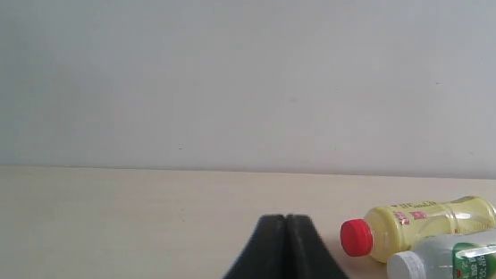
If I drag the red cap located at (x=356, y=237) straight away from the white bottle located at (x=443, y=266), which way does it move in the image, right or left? left
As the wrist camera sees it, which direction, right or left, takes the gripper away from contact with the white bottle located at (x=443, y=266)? left
